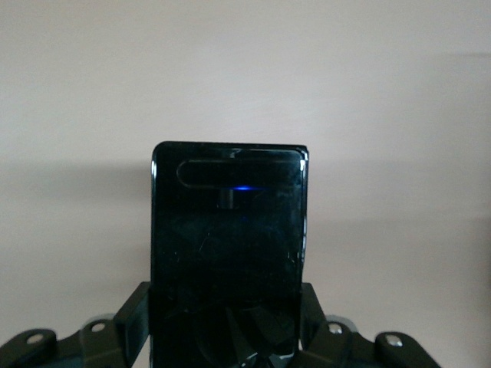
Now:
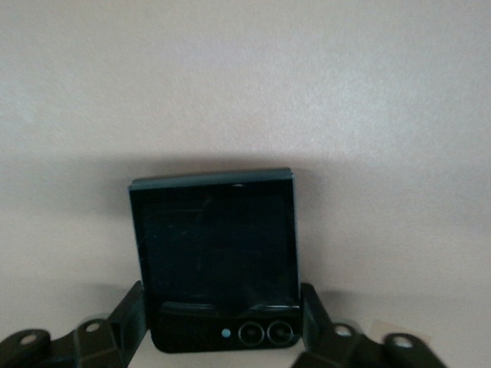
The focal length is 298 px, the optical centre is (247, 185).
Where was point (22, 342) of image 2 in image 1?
on the gripper
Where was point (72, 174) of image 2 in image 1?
[19, 249]
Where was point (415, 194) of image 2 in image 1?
hidden
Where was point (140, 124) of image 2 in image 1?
[58, 220]
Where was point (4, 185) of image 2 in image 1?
out of view
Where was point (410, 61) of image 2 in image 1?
hidden
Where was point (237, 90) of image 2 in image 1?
[111, 200]
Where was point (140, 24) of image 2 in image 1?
[54, 167]
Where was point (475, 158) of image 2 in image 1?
hidden
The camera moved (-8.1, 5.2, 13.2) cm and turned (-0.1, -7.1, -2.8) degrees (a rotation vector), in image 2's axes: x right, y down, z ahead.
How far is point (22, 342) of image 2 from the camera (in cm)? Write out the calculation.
In image 1: it moves with the camera, so can't triangulate
Depth ~ 9.9 cm
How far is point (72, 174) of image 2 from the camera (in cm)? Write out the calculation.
In image 1: (19, 249)
Lens distortion: small
Without the rotation = (19, 249) rotated by (0.1, 7.1, 2.8) degrees = (70, 234)
Parallax in y = 234 - 174 = 60 px
Pixels from centre = 234 - 185 = 49 px
Depth = (focal length * move down - pixels from centre * move ahead) / parallax = (298 * 5.2 - 49 * 13.2) / 60 = (1549.6 - 646.8) / 60 = 902.8 / 60 = 15.0 cm
